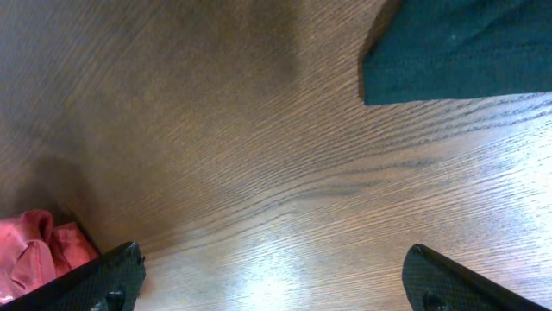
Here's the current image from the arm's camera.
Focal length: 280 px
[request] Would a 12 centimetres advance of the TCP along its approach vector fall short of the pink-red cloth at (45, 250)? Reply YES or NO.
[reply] YES
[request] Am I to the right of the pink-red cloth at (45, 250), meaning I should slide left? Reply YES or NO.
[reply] YES
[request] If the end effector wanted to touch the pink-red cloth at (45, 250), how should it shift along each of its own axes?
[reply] left 24.5 centimetres, down 14.5 centimetres, forward 15.4 centimetres
